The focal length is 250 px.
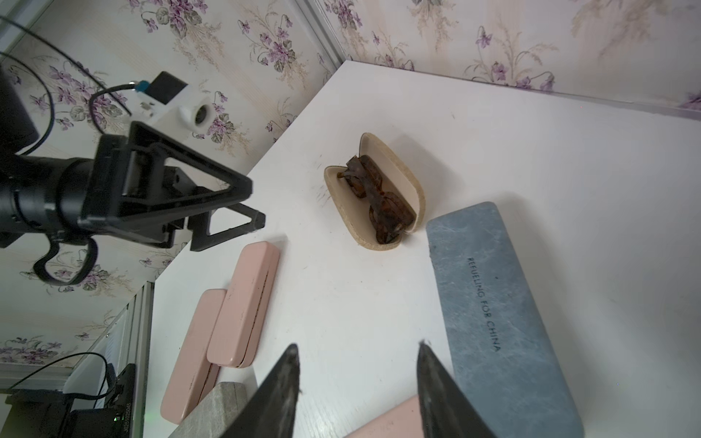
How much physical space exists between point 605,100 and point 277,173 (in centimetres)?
50.1

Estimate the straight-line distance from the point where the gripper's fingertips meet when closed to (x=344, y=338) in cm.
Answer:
19.0

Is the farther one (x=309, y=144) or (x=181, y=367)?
(x=309, y=144)

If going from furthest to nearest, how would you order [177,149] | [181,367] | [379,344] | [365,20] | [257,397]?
[365,20] > [181,367] > [379,344] > [177,149] > [257,397]

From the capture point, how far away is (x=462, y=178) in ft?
0.939

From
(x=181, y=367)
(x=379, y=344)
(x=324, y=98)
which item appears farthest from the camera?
(x=324, y=98)

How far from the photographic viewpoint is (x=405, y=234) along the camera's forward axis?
0.286m

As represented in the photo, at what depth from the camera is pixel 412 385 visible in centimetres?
21.6

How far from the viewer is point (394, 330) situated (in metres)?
0.246

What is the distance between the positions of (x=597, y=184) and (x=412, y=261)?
0.572 feet

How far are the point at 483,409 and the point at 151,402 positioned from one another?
20.15 inches

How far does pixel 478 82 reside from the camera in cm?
34.6

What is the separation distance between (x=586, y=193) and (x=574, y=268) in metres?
0.067

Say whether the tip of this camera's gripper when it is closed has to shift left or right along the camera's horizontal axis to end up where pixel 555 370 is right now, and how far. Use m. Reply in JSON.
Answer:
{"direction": "right", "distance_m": 0.127}

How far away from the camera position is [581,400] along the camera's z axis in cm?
16.3

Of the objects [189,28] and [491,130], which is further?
[189,28]

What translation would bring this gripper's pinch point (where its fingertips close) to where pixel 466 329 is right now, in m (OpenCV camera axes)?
(0.087, 0.028, 0.091)

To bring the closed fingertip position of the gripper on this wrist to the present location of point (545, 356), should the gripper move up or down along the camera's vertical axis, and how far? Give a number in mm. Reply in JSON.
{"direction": "down", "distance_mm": 32}

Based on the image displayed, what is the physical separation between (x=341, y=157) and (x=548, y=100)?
285 millimetres

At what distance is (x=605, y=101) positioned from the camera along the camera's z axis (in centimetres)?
24.4

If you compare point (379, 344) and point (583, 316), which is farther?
point (379, 344)

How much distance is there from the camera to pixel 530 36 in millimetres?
293

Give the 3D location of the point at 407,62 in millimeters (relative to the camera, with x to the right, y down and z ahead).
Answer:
(109, -274, 466)

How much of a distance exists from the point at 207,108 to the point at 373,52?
0.394 meters

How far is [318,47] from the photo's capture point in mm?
624

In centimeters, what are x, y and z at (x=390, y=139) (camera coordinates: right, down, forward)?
(6.2, -11.4, 38.4)

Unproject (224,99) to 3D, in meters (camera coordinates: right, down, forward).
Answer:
(-0.291, -0.255, 0.568)
